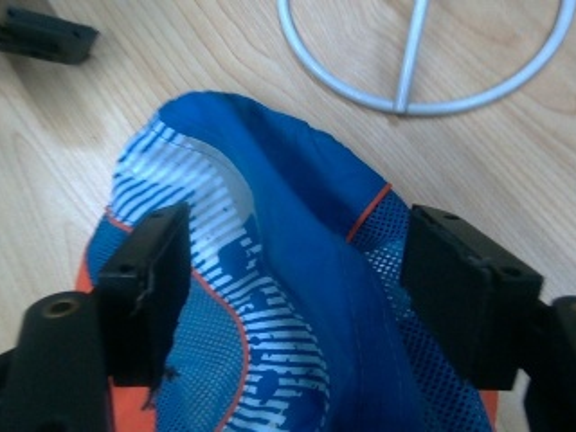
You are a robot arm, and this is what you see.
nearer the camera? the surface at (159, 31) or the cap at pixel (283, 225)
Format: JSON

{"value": "cap at pixel (283, 225)"}

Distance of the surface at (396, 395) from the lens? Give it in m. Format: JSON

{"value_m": 0.084}

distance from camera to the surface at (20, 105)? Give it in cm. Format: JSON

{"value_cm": 19.7}

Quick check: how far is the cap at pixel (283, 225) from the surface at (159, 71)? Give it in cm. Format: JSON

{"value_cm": 14.5}

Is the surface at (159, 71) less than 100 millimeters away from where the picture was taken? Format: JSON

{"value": false}

